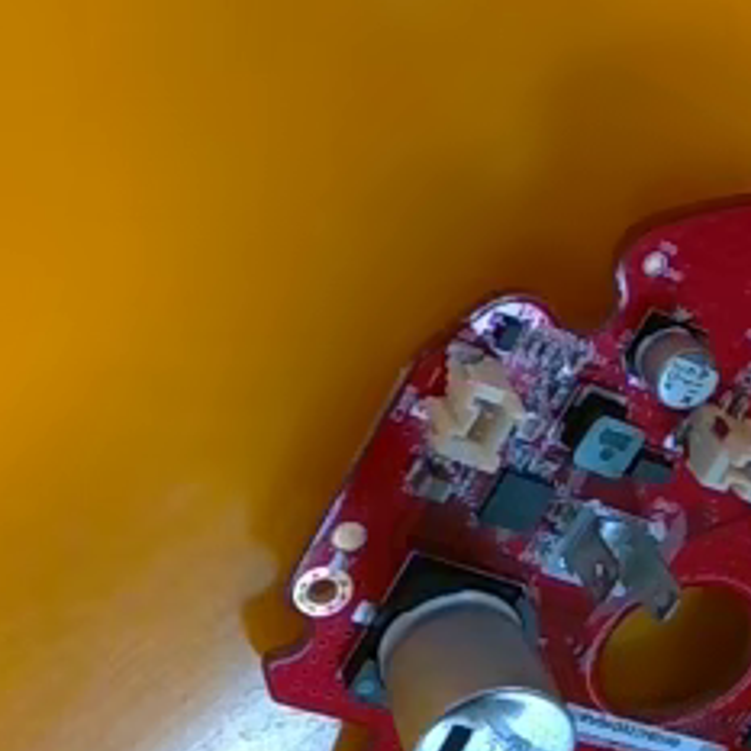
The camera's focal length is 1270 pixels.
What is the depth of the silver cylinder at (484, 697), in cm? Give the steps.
Physical size ~ 1.5 cm
Edge pixels: (401, 734), (546, 671)
Size in the image = sqrt((546 - 401)**2 + (734 - 671)**2) = 158 px
Distance from the camera = focal length * physical size / size in the image = 1270 * 1.5 / 158 = 12.1 cm
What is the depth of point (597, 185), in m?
0.130
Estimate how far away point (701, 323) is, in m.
0.119
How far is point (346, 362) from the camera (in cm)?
13.0
